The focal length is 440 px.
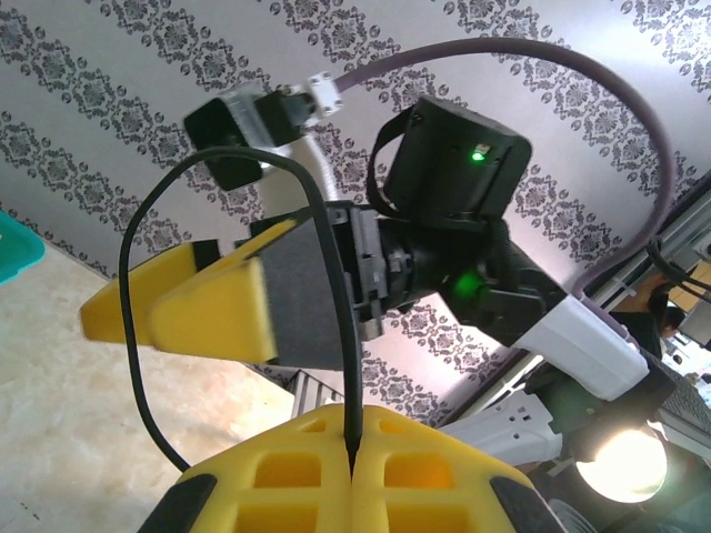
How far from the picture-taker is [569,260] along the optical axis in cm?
69.0

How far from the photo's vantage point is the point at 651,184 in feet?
2.097

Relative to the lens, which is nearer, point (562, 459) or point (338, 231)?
point (338, 231)

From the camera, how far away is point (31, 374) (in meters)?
0.464

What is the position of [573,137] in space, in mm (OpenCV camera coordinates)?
(321, -189, 616)

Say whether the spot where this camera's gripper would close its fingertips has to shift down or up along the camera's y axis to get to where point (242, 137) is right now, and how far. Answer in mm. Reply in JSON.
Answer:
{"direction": "up", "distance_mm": 95}

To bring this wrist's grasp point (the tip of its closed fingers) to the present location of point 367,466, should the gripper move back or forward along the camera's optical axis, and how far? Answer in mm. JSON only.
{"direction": "back", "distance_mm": 27}

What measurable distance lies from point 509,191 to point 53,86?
65.1 centimetres

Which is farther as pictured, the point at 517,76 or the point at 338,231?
the point at 517,76

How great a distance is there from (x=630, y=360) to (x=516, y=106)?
38.3cm

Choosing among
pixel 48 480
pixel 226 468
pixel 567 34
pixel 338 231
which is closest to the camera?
pixel 226 468

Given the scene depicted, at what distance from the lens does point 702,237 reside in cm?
63.2

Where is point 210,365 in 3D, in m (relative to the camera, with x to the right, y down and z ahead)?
(-0.204, 0.142, 0.647)

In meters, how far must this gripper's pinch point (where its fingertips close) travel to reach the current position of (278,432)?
0.021

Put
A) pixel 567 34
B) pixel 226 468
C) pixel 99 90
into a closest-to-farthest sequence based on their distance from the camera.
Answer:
pixel 226 468, pixel 567 34, pixel 99 90

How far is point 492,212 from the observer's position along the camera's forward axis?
0.257m

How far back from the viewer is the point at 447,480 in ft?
0.225

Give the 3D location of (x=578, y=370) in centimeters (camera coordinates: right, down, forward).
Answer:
(19.5, 8.5, 36.8)

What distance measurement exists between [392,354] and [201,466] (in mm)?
717

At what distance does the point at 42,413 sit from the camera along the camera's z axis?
0.441 metres

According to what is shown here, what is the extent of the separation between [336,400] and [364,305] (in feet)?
2.082

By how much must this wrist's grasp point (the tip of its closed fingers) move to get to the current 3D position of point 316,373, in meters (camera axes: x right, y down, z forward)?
(-0.058, 0.151, 0.690)

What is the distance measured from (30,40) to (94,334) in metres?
0.612

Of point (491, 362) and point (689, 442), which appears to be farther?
point (491, 362)

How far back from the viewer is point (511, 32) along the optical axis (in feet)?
1.853

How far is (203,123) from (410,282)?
137 mm

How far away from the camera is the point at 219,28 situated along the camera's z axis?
0.571 meters
